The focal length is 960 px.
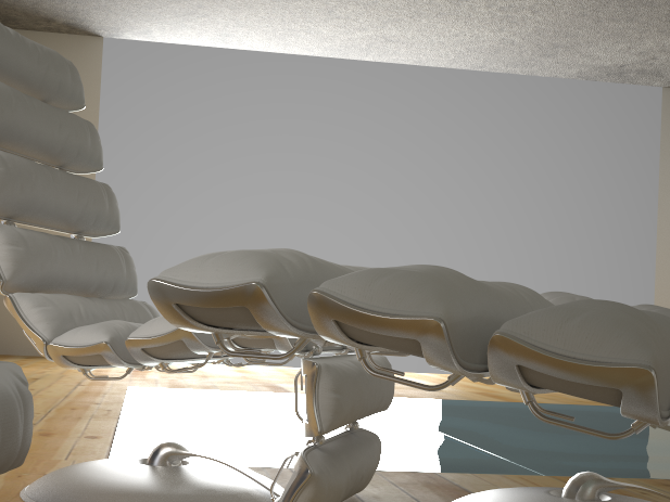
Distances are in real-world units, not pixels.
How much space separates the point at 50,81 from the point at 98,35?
5.39 m

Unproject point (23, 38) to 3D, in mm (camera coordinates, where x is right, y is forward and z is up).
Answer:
(-676, 2073, 461)

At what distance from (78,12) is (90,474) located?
553 centimetres

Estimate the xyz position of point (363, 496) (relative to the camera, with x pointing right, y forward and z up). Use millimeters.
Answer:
(60, 2033, -522)

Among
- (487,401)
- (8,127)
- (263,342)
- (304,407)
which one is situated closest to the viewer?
(263,342)

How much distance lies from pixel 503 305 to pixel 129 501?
97 centimetres

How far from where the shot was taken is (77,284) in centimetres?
197

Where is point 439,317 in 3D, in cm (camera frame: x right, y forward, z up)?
(8, 77, -5)

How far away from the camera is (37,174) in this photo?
189 cm

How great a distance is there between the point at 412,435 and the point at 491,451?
1.24 feet

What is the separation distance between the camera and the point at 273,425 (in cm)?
328

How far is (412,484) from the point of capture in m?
2.23

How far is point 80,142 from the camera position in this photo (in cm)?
216

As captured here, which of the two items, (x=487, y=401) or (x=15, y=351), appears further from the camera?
(x=15, y=351)

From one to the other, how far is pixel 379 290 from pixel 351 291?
0.08 ft

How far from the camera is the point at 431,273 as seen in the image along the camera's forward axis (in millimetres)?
842

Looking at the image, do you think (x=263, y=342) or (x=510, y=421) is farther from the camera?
(x=510, y=421)

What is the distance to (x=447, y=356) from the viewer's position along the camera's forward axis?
78cm

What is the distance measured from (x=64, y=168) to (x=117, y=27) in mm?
5168

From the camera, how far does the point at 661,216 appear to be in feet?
26.6

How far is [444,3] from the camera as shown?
20.7 ft

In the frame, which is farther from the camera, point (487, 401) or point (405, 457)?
point (487, 401)

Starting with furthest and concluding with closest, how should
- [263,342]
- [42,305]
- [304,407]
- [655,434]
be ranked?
1. [304,407]
2. [655,434]
3. [42,305]
4. [263,342]
